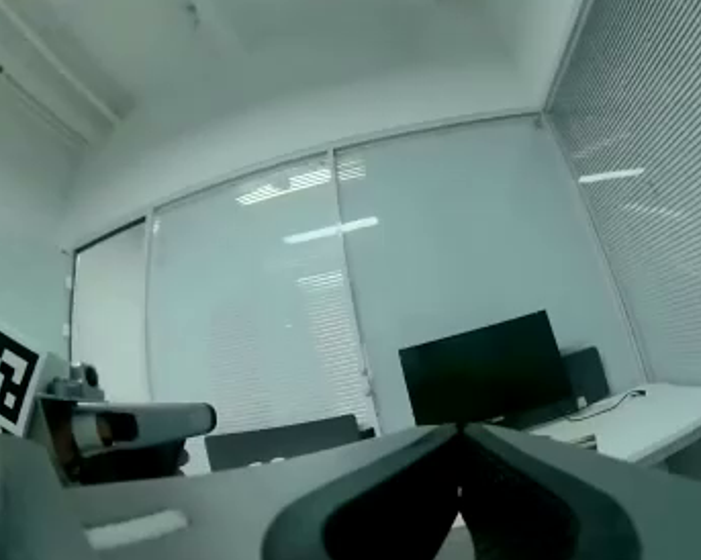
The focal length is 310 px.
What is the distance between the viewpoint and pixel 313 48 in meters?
2.20

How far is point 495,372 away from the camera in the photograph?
1167mm

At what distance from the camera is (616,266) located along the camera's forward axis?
3.904 ft

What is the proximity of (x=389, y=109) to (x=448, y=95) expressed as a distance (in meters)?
0.40

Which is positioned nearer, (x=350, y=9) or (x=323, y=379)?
(x=323, y=379)

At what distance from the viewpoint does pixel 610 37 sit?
803 millimetres

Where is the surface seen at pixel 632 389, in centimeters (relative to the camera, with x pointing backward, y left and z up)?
(-103.5, -132.6, -56.9)

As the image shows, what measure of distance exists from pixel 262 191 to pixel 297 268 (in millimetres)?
600

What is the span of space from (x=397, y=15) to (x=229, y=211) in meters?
1.97

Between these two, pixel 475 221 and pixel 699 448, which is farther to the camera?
pixel 475 221

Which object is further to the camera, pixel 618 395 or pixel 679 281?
pixel 618 395

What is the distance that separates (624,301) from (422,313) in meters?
1.08

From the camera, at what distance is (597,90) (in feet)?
3.32

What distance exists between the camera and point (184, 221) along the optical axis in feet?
7.13

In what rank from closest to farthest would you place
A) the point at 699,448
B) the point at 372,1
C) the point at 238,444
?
the point at 699,448, the point at 238,444, the point at 372,1

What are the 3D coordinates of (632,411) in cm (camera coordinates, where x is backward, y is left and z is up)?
(-79.7, -103.5, -53.9)

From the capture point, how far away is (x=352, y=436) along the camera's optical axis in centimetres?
142.4

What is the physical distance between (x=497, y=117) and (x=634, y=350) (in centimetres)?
160.0

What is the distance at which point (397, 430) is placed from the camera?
1404mm

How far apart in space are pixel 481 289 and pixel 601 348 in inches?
27.63

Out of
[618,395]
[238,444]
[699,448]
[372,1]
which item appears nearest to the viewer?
[699,448]

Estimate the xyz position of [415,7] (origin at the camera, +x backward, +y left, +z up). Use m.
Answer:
(-2.059, -0.344, 2.245)

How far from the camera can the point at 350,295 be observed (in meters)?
1.64
